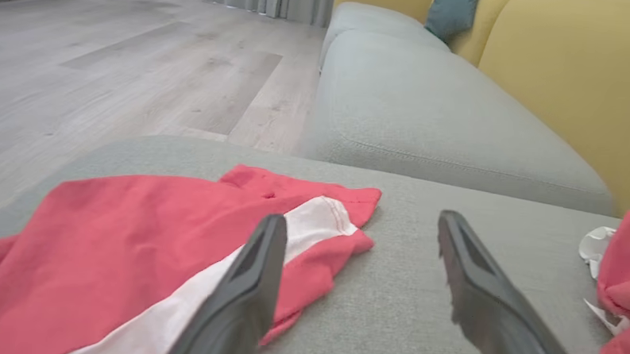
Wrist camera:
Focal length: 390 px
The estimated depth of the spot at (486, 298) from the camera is 72 millimetres.
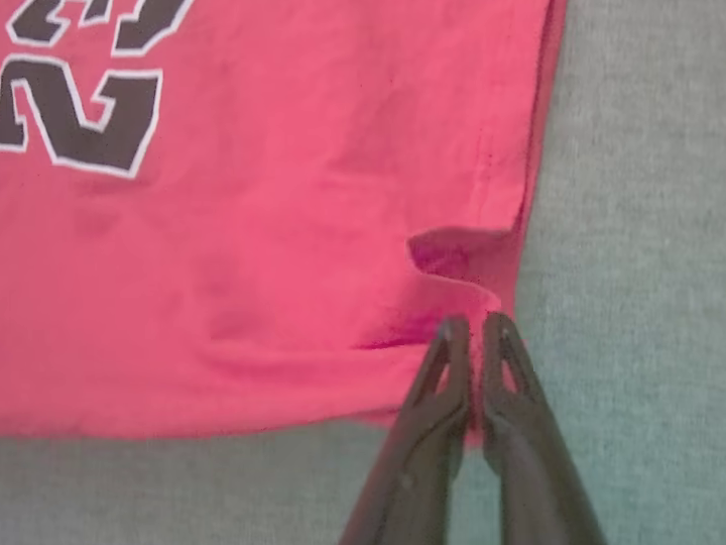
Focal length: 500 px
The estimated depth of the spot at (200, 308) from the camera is 173 millimetres.
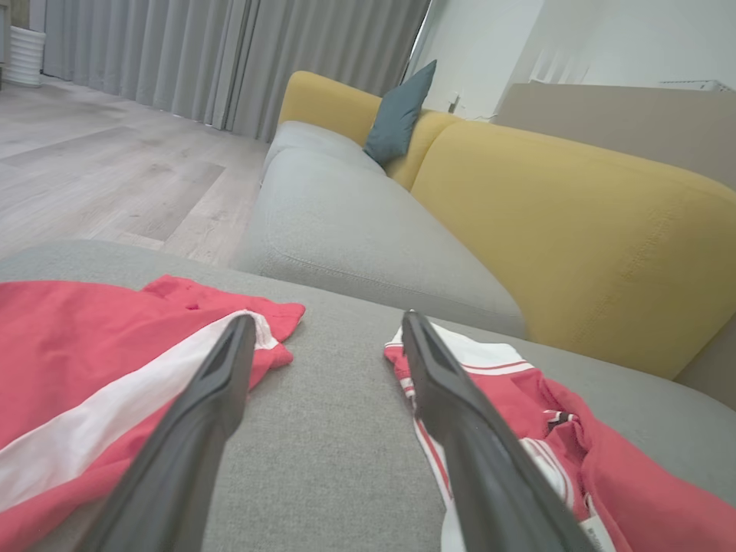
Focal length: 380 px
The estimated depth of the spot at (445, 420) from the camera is 78 millimetres.
